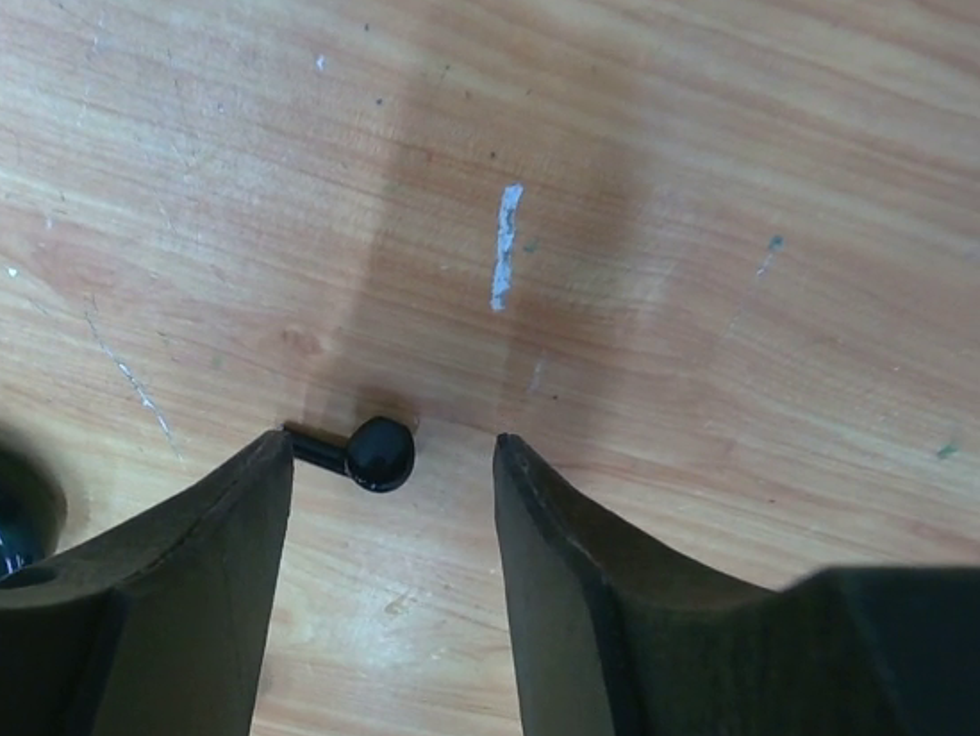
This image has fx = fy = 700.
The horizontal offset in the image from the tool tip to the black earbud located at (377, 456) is 0.004 metres to the left.
